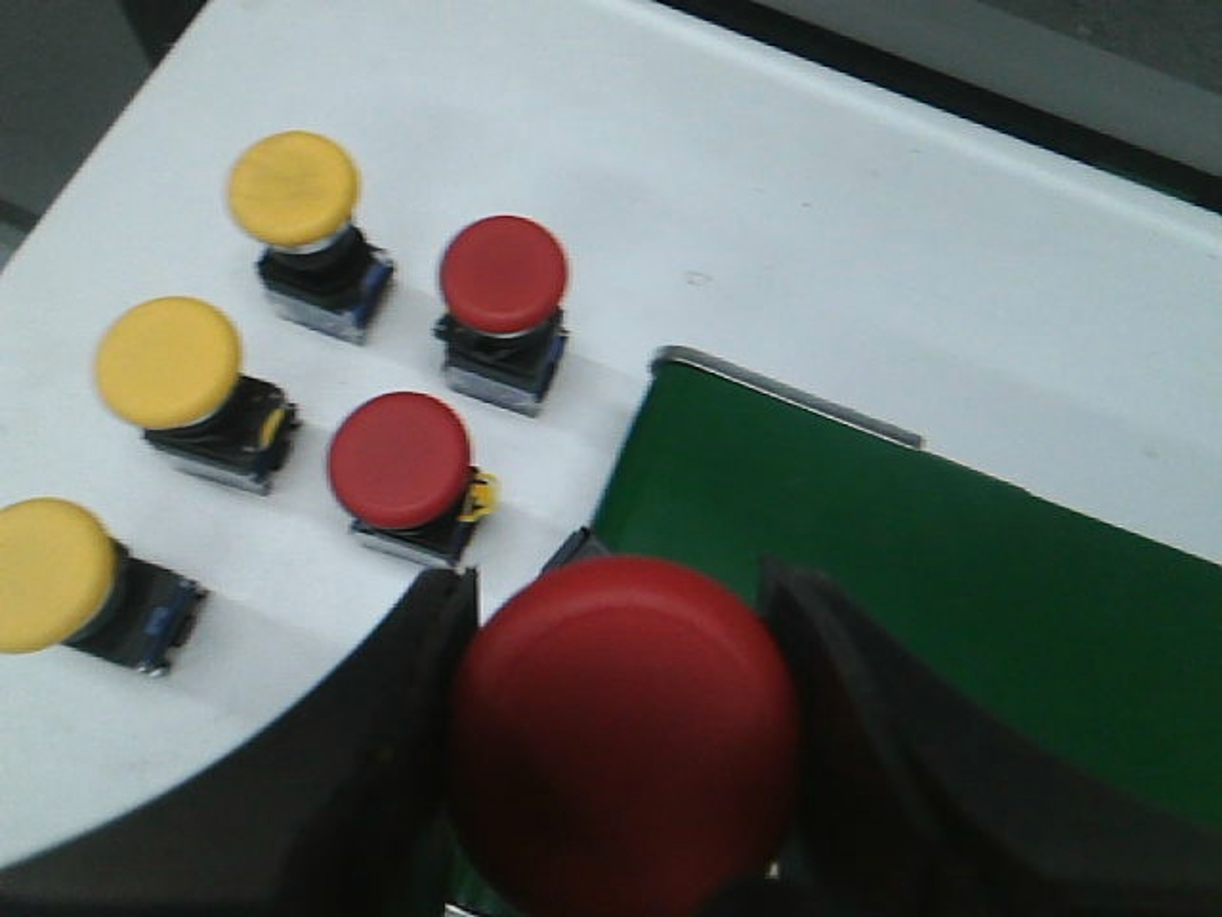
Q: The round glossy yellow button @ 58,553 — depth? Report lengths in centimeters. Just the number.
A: 23.2
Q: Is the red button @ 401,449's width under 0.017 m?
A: No
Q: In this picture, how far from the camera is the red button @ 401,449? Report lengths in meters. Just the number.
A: 0.249
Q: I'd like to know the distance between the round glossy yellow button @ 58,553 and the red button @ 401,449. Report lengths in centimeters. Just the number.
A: 8.6
